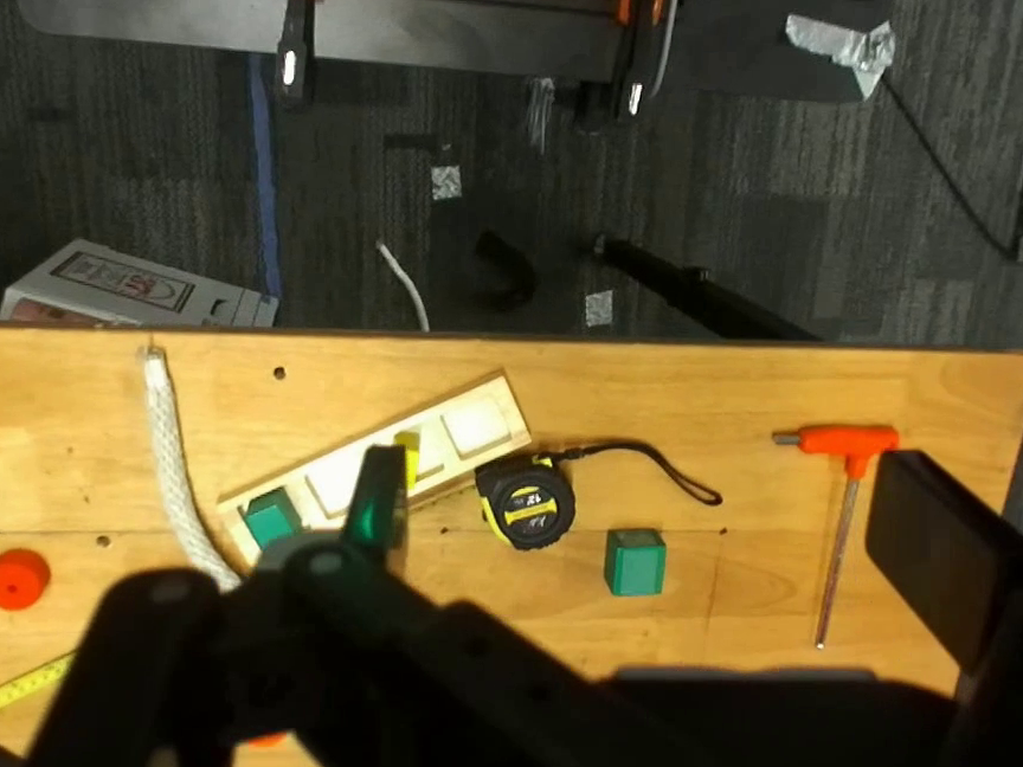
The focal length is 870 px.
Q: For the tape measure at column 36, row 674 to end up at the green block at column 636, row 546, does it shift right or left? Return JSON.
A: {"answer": "right"}
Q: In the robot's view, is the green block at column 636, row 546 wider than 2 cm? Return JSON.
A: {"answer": true}
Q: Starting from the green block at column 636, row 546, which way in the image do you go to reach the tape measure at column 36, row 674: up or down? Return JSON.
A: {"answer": "down"}
